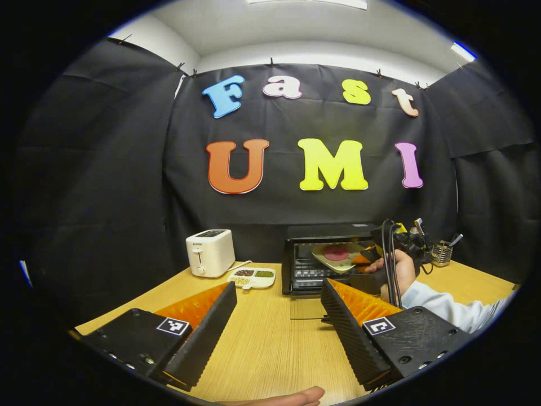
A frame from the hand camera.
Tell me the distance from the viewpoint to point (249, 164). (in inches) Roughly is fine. Around 32 inches.
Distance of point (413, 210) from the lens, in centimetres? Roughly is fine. Around 71 centimetres.
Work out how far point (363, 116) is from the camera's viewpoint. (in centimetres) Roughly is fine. Around 79 centimetres.
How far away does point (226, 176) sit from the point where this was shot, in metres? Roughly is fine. Around 0.81 metres.
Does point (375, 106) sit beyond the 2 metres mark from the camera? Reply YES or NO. NO.
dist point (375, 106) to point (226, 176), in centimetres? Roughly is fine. Around 97 centimetres.
